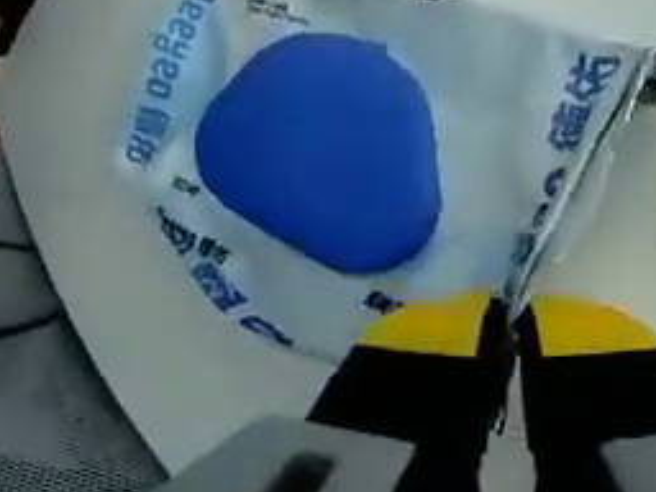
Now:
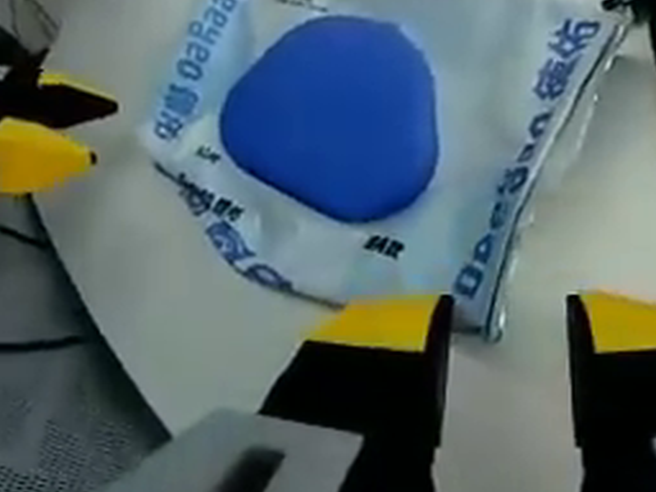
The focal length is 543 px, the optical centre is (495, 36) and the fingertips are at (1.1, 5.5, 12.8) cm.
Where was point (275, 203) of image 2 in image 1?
[264, 247]
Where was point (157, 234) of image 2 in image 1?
[141, 269]
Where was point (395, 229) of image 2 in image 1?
[397, 286]
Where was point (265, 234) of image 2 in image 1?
[255, 280]
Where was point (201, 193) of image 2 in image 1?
[182, 230]
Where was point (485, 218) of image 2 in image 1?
[497, 284]
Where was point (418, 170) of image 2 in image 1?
[419, 221]
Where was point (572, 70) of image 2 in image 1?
[589, 117]
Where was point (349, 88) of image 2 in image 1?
[339, 128]
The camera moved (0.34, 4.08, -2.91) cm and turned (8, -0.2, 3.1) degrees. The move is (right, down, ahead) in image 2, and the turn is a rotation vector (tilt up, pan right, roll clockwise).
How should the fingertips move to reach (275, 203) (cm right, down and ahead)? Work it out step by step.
Match in image 1: (264, 247)
Lens distortion: too large to triangulate
Depth by eye ≈ 17.8 cm
Right of the camera ≈ -7.9 cm
Down from the camera ≈ 6.1 cm
From the fingertips = (right, down, depth) − fingertips = (-7.9, 6.1, 17.8) − (1.1, 5.5, 12.8) = (-9.0, 0.6, 5.0) cm
Would the fingertips close on that exact spot? no
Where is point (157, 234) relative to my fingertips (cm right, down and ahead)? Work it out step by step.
Match in image 1: (141, 269)
Lens distortion: too large to triangulate
Depth by eye ≈ 20.4 cm
Right of the camera ≈ -15.7 cm
Down from the camera ≈ 9.2 cm
From the fingertips = (right, down, depth) − fingertips = (-15.7, 9.2, 20.4) − (1.1, 5.5, 12.8) = (-16.8, 3.7, 7.6) cm
Would the fingertips close on that exact spot? no
